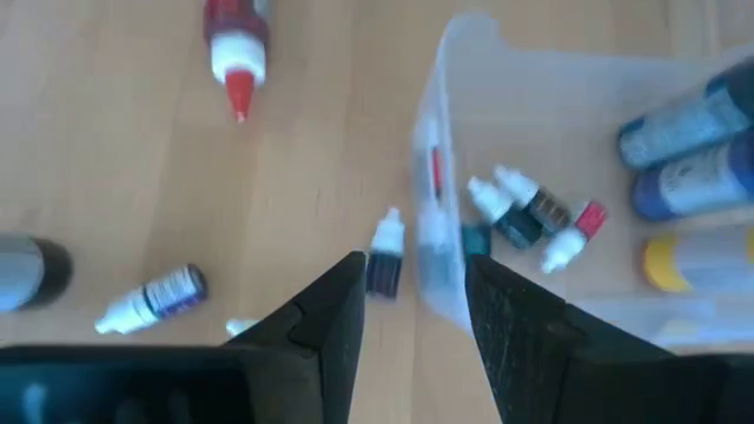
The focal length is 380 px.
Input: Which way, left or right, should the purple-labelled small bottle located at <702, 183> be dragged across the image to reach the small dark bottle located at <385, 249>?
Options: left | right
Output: left
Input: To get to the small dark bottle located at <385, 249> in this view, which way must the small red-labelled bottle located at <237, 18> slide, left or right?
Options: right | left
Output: right
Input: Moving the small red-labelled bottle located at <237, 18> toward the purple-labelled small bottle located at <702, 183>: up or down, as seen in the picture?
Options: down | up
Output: down
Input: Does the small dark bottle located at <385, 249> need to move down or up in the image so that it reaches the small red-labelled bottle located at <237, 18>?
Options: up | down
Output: up
